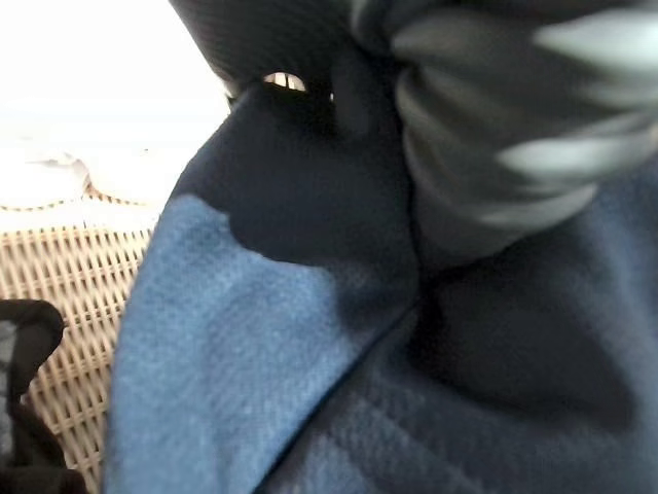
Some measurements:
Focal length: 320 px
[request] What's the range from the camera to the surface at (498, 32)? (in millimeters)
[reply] 42 millimeters
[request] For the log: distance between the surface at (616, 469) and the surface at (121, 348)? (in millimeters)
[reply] 91 millimeters
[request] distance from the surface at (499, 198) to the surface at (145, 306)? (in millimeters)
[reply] 71 millimeters
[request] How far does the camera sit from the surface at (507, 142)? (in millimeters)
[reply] 52 millimeters
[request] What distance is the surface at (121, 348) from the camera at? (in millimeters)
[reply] 62 millimeters
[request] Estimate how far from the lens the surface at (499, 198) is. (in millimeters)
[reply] 62 millimeters
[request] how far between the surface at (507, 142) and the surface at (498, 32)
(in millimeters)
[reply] 16 millimeters
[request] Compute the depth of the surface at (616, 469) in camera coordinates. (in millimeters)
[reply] 54 millimeters
